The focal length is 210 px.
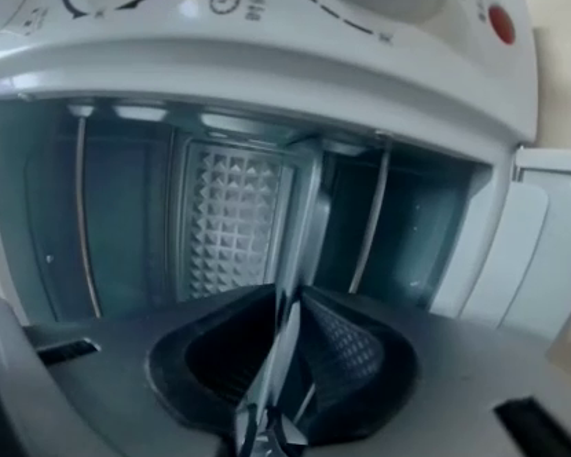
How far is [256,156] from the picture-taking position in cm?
22.2

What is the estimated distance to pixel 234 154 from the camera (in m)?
0.22

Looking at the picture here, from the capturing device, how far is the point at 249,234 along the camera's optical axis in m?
0.26

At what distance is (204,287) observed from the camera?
0.28 m

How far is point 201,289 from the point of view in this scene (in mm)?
285

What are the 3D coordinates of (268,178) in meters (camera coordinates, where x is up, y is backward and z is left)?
(0.058, -0.235, 0.019)

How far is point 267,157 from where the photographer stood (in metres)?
0.22

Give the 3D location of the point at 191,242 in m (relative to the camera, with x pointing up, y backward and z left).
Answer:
(-0.021, -0.257, 0.119)

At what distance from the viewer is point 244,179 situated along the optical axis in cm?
23.3

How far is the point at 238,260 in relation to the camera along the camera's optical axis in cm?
27.3

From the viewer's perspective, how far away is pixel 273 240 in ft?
0.86
